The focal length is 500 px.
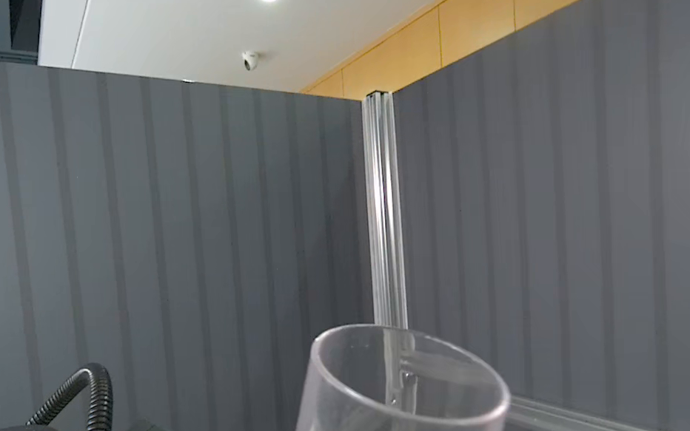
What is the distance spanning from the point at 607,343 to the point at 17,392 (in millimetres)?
729

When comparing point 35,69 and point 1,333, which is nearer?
point 1,333

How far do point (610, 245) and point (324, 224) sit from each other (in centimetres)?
43.2

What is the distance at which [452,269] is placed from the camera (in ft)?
2.65

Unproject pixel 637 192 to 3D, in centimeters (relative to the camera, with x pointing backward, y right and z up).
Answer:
(-57.8, 31.8, 1.8)

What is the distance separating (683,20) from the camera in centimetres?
54.8

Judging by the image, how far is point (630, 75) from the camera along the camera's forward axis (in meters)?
0.59

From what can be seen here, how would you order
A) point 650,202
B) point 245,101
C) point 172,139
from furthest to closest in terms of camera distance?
point 245,101 > point 172,139 > point 650,202

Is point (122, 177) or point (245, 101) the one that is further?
point (245, 101)

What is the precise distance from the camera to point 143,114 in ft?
2.32

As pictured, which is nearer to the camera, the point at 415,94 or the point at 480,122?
the point at 480,122

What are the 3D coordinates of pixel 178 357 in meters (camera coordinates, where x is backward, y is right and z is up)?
(-0.694, -0.246, -0.197)

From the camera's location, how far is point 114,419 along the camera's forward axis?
2.085 feet

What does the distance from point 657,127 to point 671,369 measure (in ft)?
0.80

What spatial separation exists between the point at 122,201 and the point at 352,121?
41.6cm

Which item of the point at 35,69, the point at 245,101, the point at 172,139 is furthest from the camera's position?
the point at 245,101

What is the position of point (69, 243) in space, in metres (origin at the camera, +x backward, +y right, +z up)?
(-0.633, -0.364, -0.037)

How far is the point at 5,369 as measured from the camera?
1.881 feet

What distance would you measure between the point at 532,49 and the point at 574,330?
0.34 metres

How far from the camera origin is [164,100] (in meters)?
0.73

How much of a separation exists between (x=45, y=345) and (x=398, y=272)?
22.38 inches

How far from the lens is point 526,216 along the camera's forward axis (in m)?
0.69

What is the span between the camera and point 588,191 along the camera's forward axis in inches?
24.54
